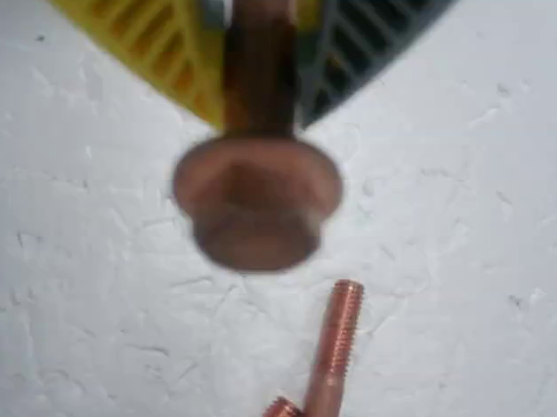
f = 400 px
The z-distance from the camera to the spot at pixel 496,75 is two hundred twenty-three millimetres.
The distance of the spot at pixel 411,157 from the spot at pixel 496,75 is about sixty-one millimetres.
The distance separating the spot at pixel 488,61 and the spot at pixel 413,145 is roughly fifty-eight millimetres.
